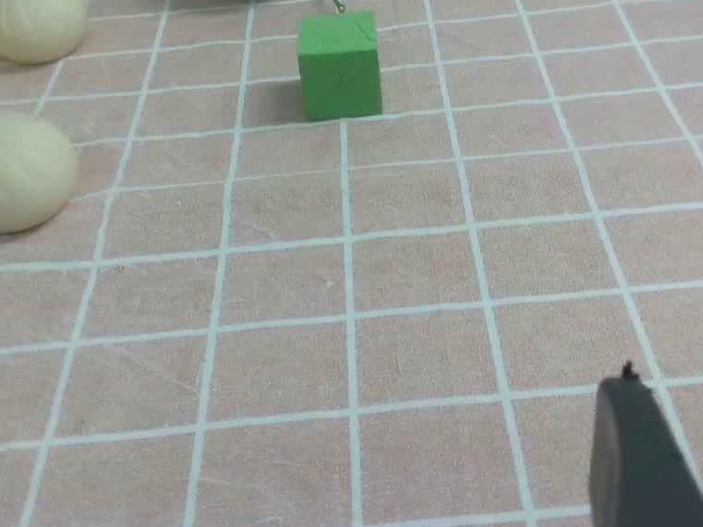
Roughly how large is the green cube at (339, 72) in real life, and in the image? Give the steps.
Real span: about 4.7 cm
Edges: (334, 14), (344, 116)
Span in the image = sqrt((344 - 334)^2 + (116 - 14)^2) = 102 px
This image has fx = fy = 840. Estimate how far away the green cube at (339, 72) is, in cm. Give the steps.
Distance = focal length * real span / span in the image = 840 * 4.7 / 102 = 38.7 cm
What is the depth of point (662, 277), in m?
0.294
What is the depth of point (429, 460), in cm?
24.9
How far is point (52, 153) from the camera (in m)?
0.334
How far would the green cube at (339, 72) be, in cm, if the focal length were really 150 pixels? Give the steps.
Distance = focal length * real span / span in the image = 150 * 4.7 / 102 = 6.9 cm
